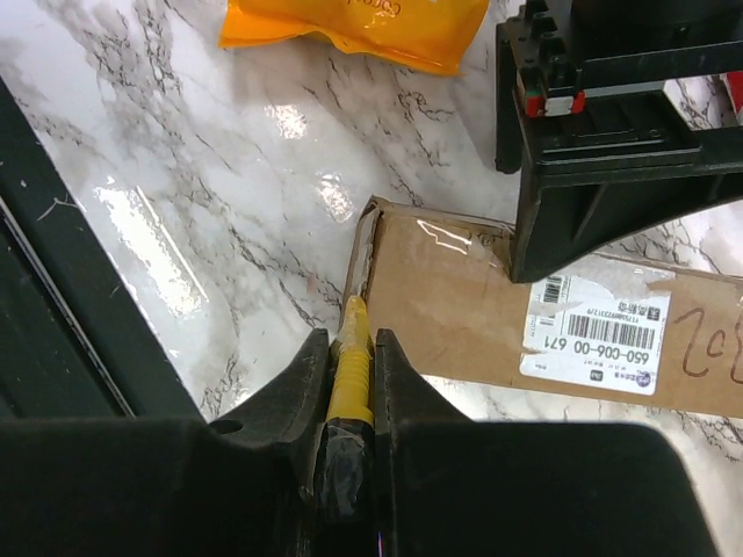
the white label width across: 0.049 meters
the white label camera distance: 0.223 meters
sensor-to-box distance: 0.226 meters
